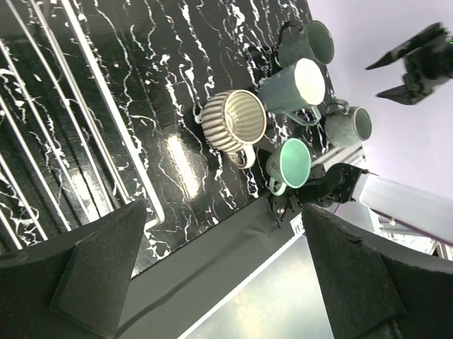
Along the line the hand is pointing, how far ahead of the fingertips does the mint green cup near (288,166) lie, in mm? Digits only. 283
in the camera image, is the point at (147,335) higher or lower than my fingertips lower
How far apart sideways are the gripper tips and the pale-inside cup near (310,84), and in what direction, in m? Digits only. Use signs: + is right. +0.146
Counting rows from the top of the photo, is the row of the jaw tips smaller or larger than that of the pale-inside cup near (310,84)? larger
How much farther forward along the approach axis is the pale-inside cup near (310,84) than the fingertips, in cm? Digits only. 35.4
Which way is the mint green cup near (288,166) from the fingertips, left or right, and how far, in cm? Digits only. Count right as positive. +12.1
